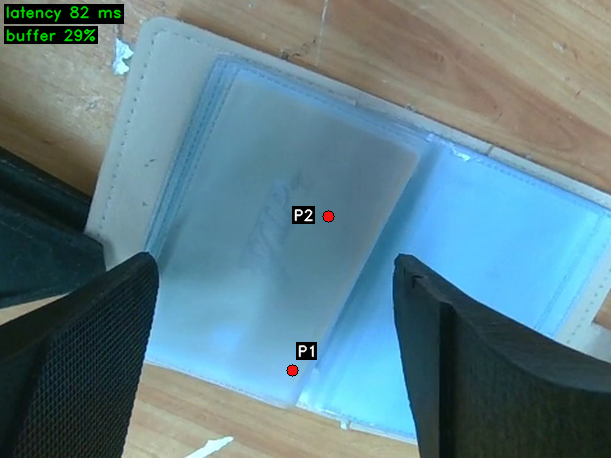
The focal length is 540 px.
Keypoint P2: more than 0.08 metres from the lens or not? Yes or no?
yes
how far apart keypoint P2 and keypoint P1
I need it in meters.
0.052 metres
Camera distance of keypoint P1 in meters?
0.171 metres
